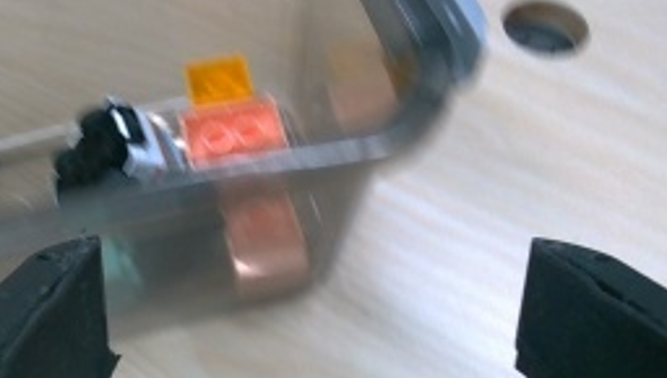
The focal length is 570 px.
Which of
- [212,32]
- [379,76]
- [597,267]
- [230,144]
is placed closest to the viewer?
[597,267]

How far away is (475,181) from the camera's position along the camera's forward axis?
0.299 metres

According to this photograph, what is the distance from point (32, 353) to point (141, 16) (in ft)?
1.066

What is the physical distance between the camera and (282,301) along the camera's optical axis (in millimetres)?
256

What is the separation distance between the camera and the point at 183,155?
0.262 meters

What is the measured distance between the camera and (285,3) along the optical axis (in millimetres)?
364

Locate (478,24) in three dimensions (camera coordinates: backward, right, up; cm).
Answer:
(-18.4, 4.3, 5.0)

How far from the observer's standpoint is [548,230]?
28.6 cm

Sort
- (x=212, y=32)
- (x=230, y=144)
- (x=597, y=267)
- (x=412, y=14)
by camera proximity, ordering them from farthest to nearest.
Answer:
1. (x=212, y=32)
2. (x=230, y=144)
3. (x=412, y=14)
4. (x=597, y=267)

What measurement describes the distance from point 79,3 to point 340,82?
0.717ft

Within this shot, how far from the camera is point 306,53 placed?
0.271m

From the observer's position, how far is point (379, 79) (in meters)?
0.193

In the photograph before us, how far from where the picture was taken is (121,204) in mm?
130

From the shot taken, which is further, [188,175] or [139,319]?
[139,319]

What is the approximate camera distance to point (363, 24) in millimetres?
199

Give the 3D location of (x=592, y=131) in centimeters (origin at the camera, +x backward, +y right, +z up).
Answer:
(-32.1, 13.5, 2.9)

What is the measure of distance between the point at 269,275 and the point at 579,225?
0.155m

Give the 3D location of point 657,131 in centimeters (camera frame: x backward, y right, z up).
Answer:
(-32.4, 16.9, 2.9)

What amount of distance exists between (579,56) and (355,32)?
19.8 cm

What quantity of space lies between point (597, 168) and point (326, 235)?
161mm

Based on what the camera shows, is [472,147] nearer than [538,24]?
Yes

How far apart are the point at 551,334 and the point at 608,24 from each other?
327 mm
